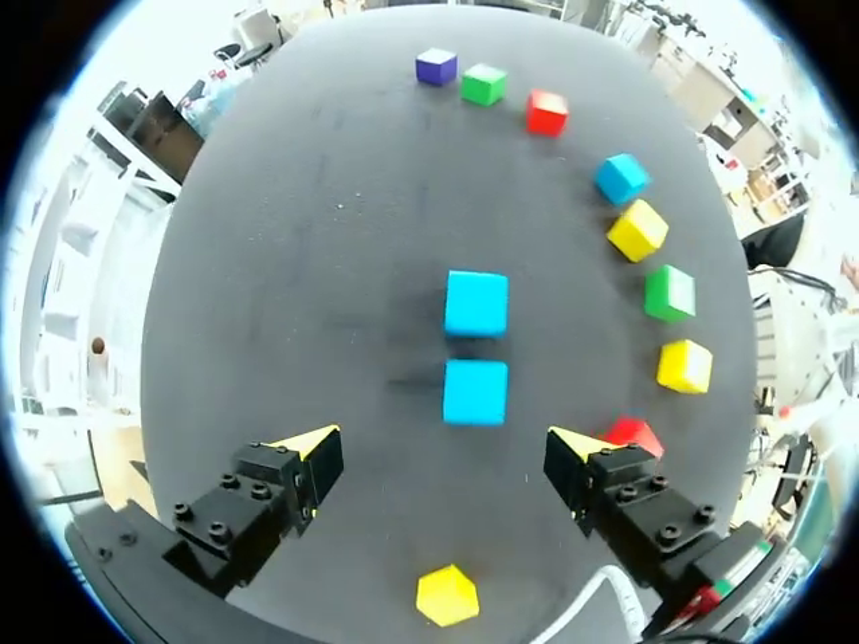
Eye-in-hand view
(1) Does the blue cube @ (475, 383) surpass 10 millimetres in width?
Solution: yep
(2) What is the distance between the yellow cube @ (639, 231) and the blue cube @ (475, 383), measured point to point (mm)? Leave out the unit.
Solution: 152
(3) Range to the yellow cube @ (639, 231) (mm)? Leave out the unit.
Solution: 151
